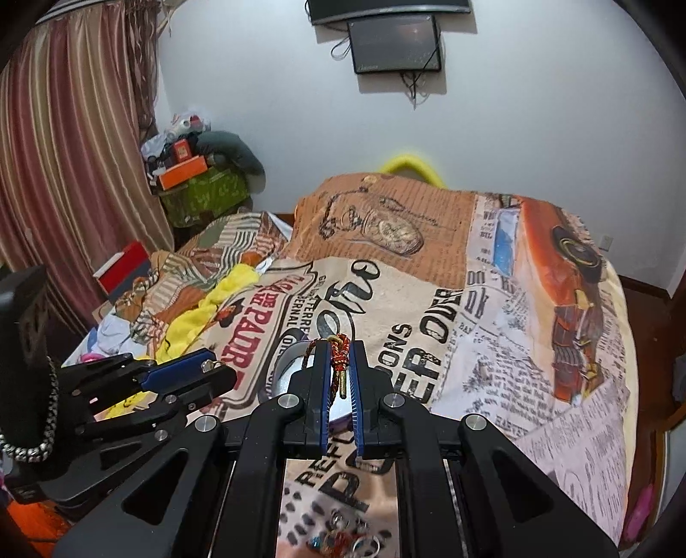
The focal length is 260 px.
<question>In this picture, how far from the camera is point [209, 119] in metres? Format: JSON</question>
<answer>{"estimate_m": 1.408}</answer>
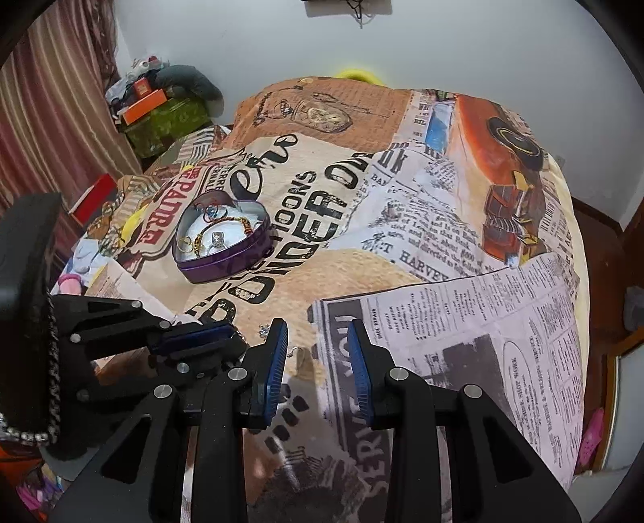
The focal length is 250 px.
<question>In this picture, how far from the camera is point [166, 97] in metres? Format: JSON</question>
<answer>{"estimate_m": 1.026}</answer>
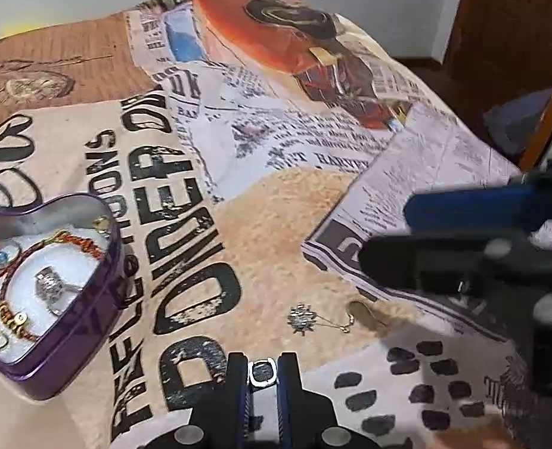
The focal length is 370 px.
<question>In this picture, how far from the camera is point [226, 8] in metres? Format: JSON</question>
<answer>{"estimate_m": 0.562}</answer>
